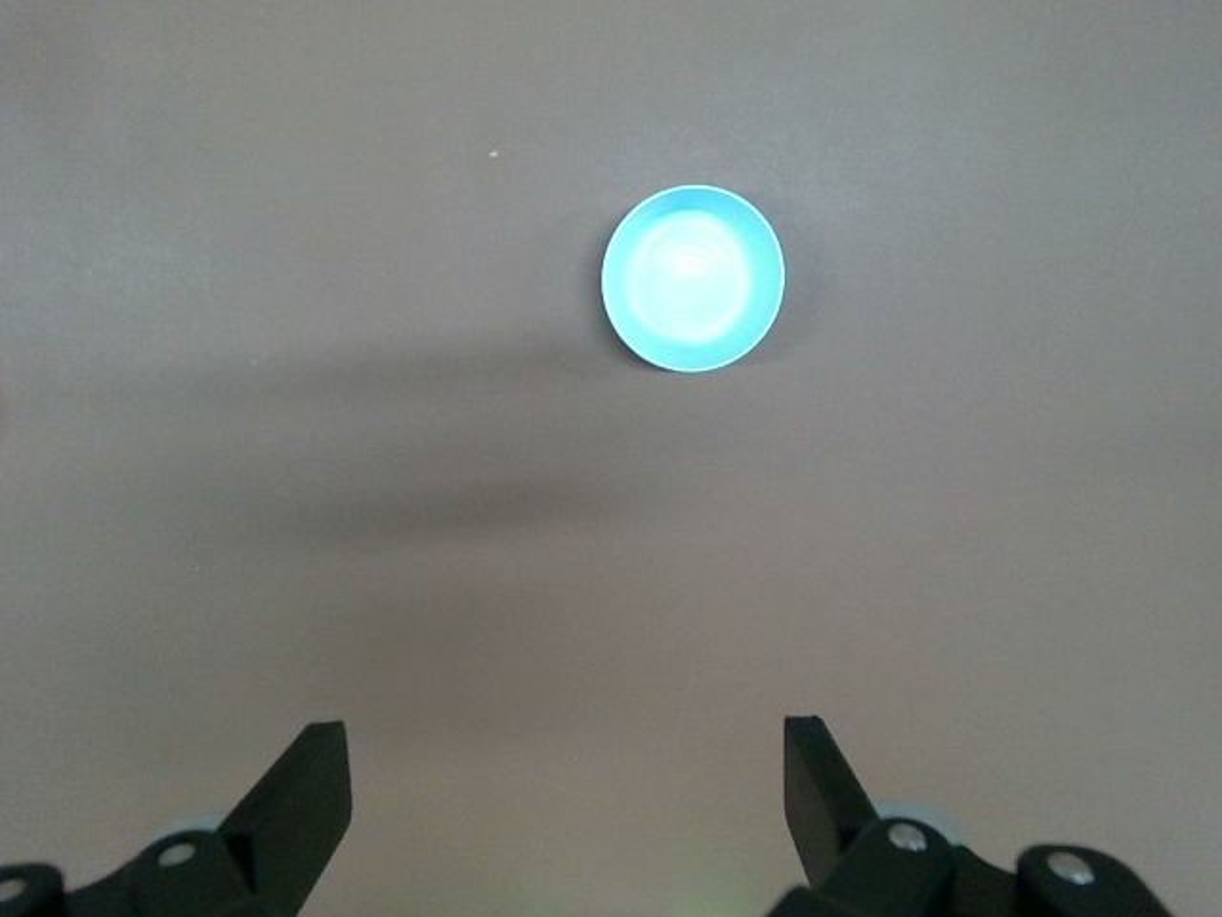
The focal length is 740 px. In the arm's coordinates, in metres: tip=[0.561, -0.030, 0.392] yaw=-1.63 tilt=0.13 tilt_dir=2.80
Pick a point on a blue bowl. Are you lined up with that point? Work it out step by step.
Blue bowl: at (692, 277)
Where the gripper would land: (615, 412)
Gap right in the picture ≈ 0.055 m
Gap up in the picture ≈ 0.097 m
Picture right, in the arm's axes = (cos(yaw), sin(yaw)) = (cos(-1.63), sin(-1.63)) = (-0.059, -0.998)
Picture up, in the arm's axes = (-sin(yaw), cos(yaw)) = (0.998, -0.059)
Move = gap right × picture right + gap up × picture up = 0.055 × (-0.059, -0.998) + 0.097 × (0.998, -0.059) = (0.094, -0.061) m
Target = tip + move = (0.561, -0.030) + (0.094, -0.061) = (0.655, -0.091) m
Distance to move = √(0.094² + (-0.061)²) = 0.112 m
Lined up (within 0.02 m)? 0.112 ≥ 0.02, so no
